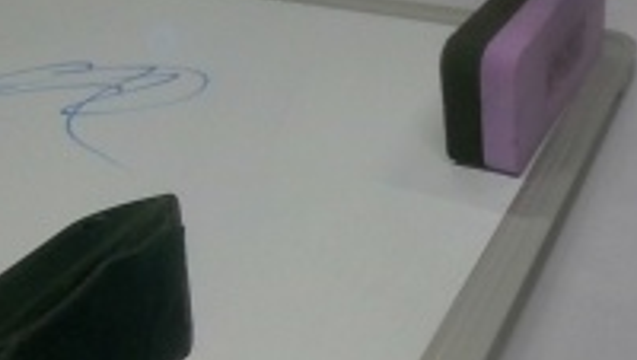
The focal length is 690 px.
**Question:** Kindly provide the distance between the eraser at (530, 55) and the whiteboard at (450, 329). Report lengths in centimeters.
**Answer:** about 9.7 cm

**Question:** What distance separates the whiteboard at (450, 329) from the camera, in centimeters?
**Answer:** about 19.9 cm

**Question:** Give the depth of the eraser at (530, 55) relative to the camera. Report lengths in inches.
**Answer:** about 9.0 in

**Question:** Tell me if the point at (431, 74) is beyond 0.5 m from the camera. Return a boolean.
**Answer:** false

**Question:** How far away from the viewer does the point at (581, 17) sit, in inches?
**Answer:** about 10.6 in

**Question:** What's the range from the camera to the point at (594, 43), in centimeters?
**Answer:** about 29.1 cm

